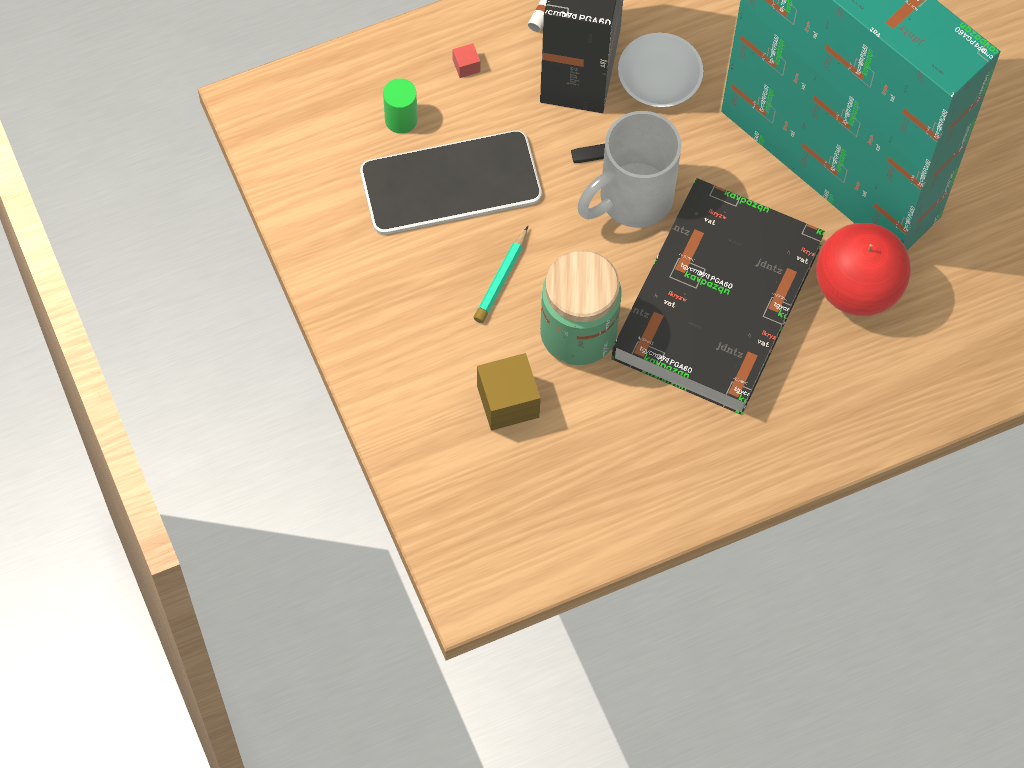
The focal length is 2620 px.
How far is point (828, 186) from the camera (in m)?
2.38
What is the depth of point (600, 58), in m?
2.34
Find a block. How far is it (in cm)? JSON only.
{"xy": [466, 60], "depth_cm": 243.2}
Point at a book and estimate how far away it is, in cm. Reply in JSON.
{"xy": [718, 296], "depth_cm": 232.9}
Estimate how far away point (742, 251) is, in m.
2.35
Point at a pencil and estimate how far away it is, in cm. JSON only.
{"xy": [500, 278], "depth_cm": 235.6}
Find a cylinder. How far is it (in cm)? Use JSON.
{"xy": [400, 105], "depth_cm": 237.8}
